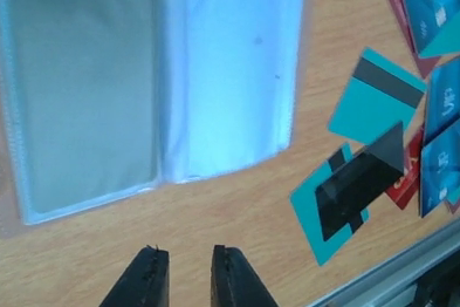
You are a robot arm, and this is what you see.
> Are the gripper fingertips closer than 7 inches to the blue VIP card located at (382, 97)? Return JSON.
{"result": false}
